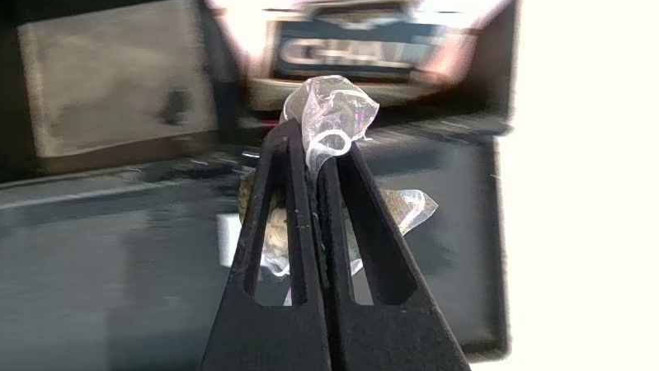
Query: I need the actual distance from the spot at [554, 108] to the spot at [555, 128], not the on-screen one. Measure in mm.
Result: 8 mm
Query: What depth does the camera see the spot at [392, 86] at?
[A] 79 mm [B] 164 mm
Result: B
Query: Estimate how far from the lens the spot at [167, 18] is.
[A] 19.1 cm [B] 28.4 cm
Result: A
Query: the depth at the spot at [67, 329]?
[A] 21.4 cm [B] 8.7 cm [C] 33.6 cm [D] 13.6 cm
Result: A
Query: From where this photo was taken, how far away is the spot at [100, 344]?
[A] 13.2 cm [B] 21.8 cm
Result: B
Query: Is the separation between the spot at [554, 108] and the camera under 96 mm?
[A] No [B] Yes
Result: A
